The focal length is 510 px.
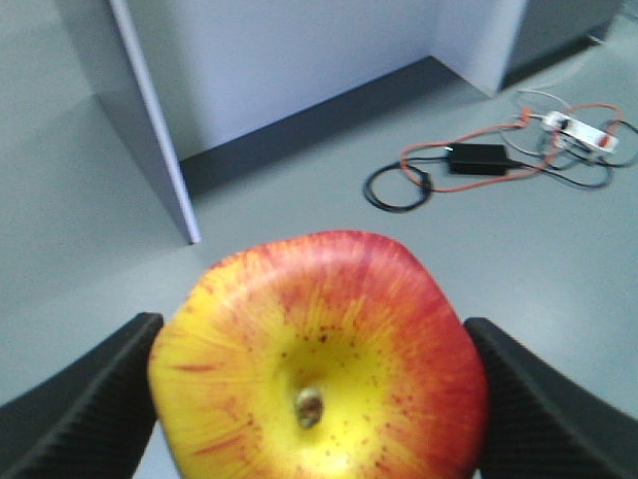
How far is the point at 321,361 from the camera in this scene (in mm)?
99

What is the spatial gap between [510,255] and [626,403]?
422 mm

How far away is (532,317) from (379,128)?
2.498 feet

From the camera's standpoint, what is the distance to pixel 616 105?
1.77 meters

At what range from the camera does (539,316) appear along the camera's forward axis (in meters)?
1.26

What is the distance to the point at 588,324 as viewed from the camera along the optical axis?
49.31 inches

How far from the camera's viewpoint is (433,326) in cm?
10.0

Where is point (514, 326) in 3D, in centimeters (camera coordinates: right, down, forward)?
(45.1, 20.0, 119.0)

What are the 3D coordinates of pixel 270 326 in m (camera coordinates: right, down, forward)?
(-0.009, 0.016, 0.096)

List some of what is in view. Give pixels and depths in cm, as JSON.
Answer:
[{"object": "apple", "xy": [318, 353], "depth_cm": 9.8}]

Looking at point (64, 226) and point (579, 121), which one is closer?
point (64, 226)

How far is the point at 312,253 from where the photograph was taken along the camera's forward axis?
102 millimetres

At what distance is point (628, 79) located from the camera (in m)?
1.86

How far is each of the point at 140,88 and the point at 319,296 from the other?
0.99m

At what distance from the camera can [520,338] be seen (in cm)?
107.8

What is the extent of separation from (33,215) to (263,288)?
152.6 cm

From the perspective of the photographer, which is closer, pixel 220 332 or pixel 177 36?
pixel 220 332

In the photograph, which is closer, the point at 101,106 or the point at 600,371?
the point at 600,371
